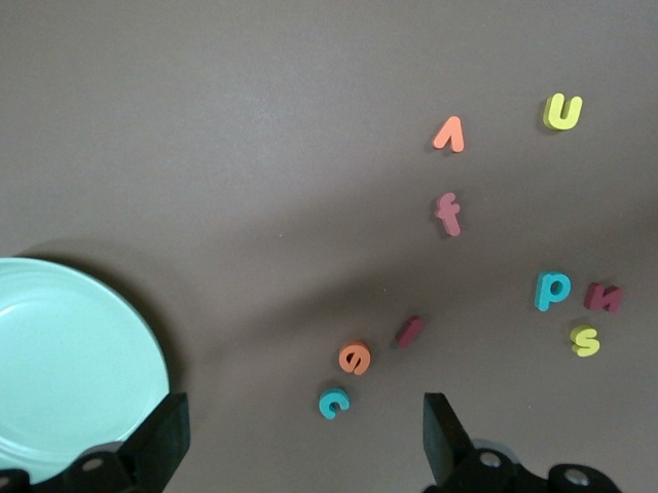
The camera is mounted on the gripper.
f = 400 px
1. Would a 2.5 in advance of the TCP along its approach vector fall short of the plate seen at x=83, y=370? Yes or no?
yes
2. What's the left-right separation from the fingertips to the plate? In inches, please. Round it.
left 7 in
